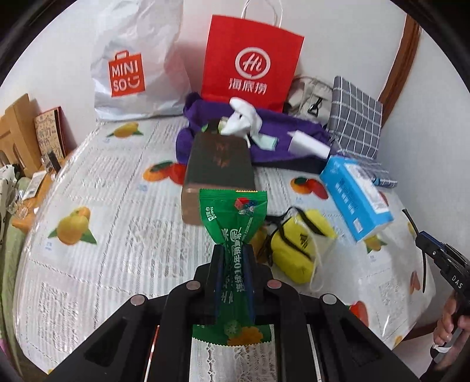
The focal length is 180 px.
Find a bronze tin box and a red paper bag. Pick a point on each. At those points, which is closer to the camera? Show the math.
Bronze tin box: at (219, 170), depth ≈ 19.8 cm
Red paper bag: at (253, 65), depth ≈ 33.8 cm
Depths: 19.8 < 33.8
Closer: bronze tin box
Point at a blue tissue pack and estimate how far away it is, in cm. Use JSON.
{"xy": [355, 194], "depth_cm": 24.8}
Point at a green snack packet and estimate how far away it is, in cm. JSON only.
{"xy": [233, 217], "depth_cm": 13.5}
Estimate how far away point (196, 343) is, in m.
0.135
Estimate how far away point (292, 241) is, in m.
0.206
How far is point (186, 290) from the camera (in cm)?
7.1
